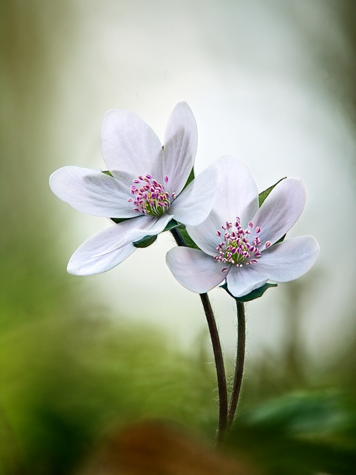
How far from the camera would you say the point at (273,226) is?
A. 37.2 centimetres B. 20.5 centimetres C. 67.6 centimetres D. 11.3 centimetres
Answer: D.
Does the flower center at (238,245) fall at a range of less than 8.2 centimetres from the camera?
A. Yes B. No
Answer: B.
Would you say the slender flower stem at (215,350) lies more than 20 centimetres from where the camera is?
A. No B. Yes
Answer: A.
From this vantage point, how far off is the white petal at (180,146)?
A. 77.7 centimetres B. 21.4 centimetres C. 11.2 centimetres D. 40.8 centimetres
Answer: C.
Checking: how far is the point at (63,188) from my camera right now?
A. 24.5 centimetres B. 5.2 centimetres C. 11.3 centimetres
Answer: C.
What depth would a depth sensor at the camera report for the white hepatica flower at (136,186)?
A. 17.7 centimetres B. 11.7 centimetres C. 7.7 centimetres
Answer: B.
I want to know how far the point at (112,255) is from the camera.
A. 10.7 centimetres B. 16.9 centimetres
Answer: A.
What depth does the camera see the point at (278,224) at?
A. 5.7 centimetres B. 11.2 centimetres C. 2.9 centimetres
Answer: B.
